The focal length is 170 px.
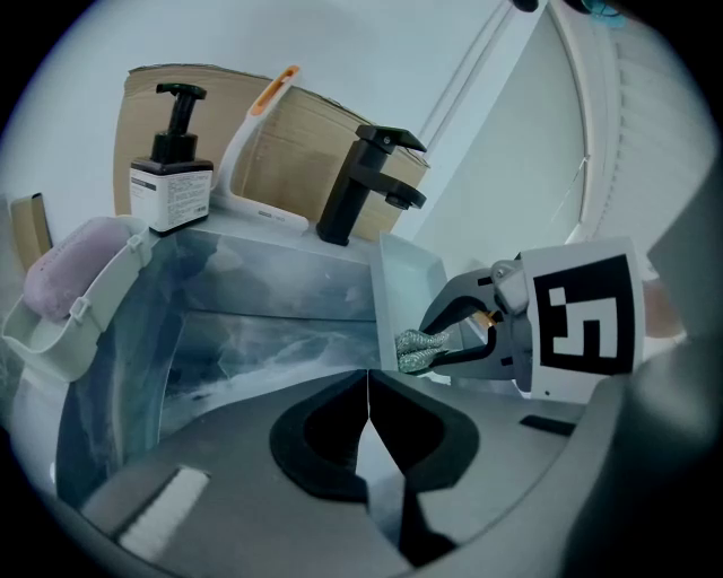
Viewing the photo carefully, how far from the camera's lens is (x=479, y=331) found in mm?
257

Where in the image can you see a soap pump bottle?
(171,159)

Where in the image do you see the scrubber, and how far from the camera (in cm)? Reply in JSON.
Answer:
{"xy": [420, 351], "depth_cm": 17.7}

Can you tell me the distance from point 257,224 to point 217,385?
0.674 feet

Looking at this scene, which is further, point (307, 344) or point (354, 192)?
point (307, 344)

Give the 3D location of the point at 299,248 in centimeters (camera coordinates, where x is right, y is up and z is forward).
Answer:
(-7.7, 4.8, 20.1)

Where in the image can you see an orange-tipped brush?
(241,138)

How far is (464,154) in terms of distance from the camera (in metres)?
0.317

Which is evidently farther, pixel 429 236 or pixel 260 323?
pixel 429 236

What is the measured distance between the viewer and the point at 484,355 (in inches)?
5.10

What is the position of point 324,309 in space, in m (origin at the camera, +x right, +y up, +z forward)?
(-0.066, -0.039, 0.289)

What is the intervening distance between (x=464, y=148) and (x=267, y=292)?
1.712 feet

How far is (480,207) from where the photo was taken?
0.722 m

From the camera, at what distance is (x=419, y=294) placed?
0.295m

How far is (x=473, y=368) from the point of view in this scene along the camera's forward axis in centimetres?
13.5

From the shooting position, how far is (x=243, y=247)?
0.171 m

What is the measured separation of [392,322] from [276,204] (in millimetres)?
276

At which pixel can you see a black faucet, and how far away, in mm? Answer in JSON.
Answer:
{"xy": [367, 182], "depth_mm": 159}

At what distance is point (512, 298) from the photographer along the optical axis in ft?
0.284

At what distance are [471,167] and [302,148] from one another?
0.753 meters

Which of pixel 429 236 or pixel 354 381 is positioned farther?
pixel 429 236
